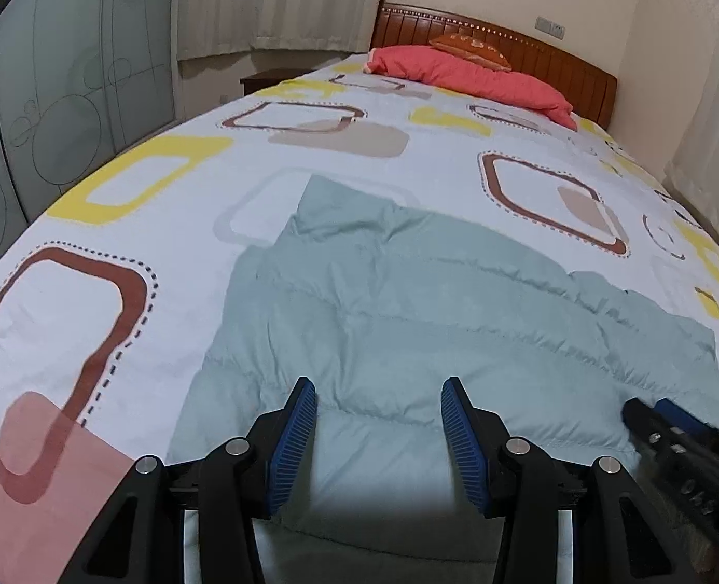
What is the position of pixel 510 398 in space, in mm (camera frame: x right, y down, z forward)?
(68, 48, 128)

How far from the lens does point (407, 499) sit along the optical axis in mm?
103

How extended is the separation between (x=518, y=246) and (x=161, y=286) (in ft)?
0.860

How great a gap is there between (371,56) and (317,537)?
61.80 inches

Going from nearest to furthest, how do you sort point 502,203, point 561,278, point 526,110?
1. point 561,278
2. point 502,203
3. point 526,110

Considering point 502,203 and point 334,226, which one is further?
point 502,203

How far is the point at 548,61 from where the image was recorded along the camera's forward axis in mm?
1167

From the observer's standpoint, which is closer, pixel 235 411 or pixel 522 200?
pixel 235 411

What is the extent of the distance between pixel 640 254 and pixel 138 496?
57.7cm

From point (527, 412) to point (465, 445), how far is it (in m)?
0.059

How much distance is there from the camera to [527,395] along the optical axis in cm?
12.9

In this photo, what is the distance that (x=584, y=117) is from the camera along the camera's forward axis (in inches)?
50.06

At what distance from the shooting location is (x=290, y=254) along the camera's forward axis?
0.190 metres

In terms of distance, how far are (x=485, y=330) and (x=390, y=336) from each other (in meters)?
0.051

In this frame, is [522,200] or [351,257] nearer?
[351,257]

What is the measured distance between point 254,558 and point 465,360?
0.403 feet

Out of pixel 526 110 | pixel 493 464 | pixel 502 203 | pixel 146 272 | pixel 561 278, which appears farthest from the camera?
pixel 526 110

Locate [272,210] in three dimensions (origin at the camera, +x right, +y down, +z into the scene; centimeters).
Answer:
(-8.2, -7.7, 28.6)

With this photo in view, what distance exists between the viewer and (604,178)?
1.861ft

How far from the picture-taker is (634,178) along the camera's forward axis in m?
0.715

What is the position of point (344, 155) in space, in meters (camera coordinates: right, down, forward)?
(-0.022, -0.181, 0.398)

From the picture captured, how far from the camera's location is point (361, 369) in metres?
0.138

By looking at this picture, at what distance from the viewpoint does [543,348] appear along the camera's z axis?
0.149m
